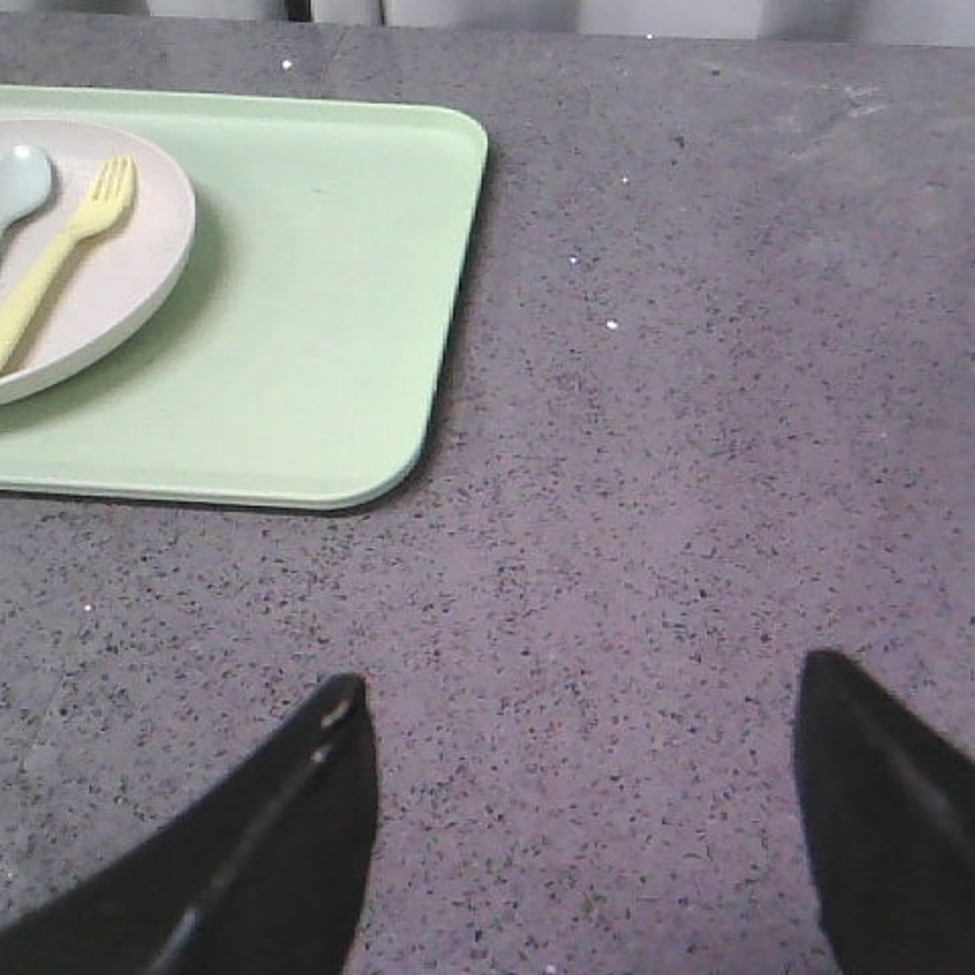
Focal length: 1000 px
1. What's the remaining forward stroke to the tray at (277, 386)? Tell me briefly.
30.3 centimetres from the fingertips.
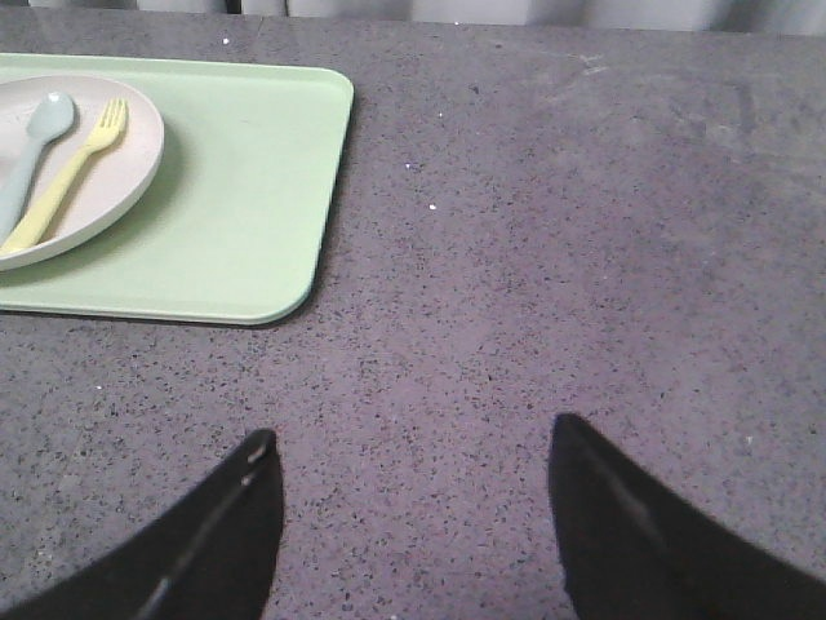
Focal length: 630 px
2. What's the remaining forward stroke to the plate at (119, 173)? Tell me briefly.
36.3 centimetres from the fingertips.
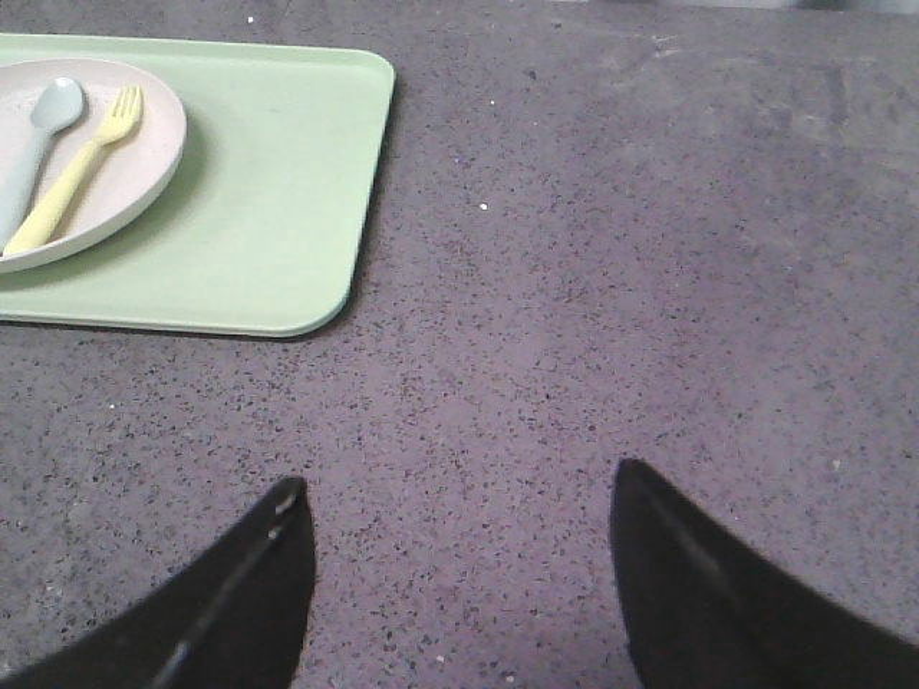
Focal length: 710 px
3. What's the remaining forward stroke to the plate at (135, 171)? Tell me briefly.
36.2 centimetres from the fingertips.
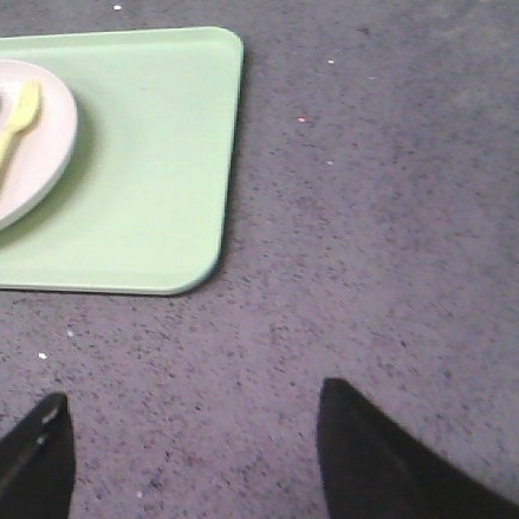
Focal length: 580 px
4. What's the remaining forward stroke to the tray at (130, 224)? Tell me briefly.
29.5 centimetres from the fingertips.
